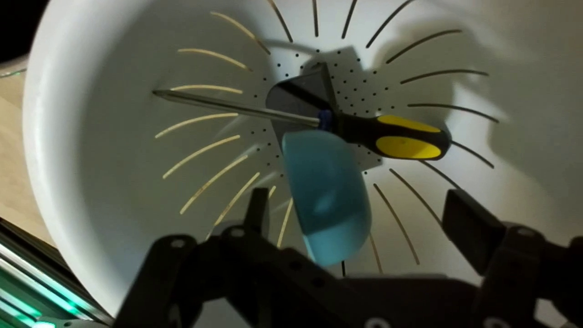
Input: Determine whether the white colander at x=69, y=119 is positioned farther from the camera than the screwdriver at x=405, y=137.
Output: no
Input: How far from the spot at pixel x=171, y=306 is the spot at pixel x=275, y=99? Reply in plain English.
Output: Straight-line distance, the spot at pixel x=275, y=99 to the spot at pixel x=171, y=306: 16.6 centimetres.
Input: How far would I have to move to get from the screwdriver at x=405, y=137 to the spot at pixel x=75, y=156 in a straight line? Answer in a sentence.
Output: The estimated distance from the spot at pixel x=75, y=156 to the screwdriver at x=405, y=137 is 18.3 centimetres.
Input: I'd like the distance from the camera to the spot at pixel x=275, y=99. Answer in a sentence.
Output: As far as I can tell, the spot at pixel x=275, y=99 is 22.8 centimetres from the camera.
